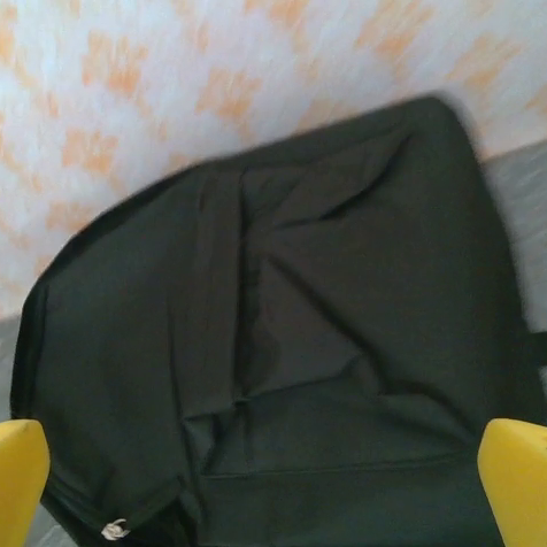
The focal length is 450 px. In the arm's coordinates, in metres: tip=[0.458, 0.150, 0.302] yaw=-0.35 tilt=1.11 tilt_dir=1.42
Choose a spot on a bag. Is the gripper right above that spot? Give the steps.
Bag: pixel (270, 356)
Going straight down, the gripper lands at: (392, 528)
Error right in the picture ≈ -0.054 m
Error up in the picture ≈ 0.092 m
Picture right, in the arm's axes = (cos(yaw), sin(yaw)) = (cos(-0.35), sin(-0.35)) = (0.939, -0.343)
Picture up, in the arm's axes = (-sin(yaw), cos(yaw)) = (0.343, 0.939)
Move = error right × picture right + error up × picture up = -0.054 × (0.939, -0.343) + 0.092 × (0.343, 0.939) = (-0.019, 0.105) m
New position = tip + move = (0.458, 0.150) + (-0.019, 0.105) = (0.439, 0.255) m
Distance to move = √((-0.019)² + 0.105²) = 0.107 m
Lined up (within 0.02 m)? 0.107 ≥ 0.02, so no
